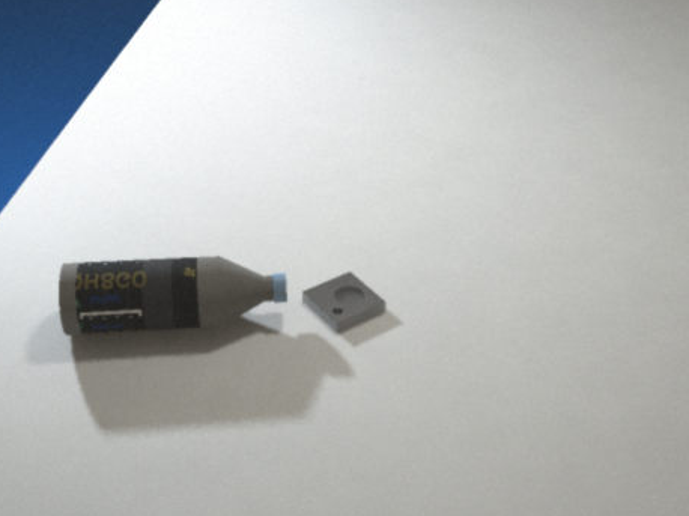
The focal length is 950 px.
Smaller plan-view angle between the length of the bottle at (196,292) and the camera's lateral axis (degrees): 6 deg
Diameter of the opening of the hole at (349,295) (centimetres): 3.1 cm
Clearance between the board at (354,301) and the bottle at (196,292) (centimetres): 2.3 cm
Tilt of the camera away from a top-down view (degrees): 53 deg
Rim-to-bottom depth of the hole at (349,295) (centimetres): 0.5 cm
